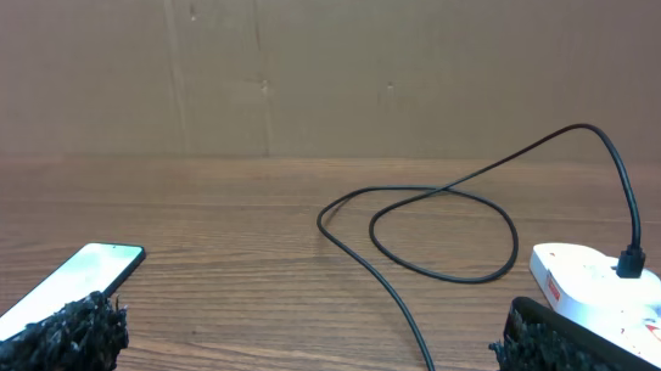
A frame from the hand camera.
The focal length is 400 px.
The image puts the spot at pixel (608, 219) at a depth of 46.2cm.
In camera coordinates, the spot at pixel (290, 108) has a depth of 61.8cm.
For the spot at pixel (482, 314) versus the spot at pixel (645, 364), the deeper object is the spot at pixel (482, 314).
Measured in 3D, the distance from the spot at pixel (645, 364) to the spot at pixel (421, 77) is 55.0cm.
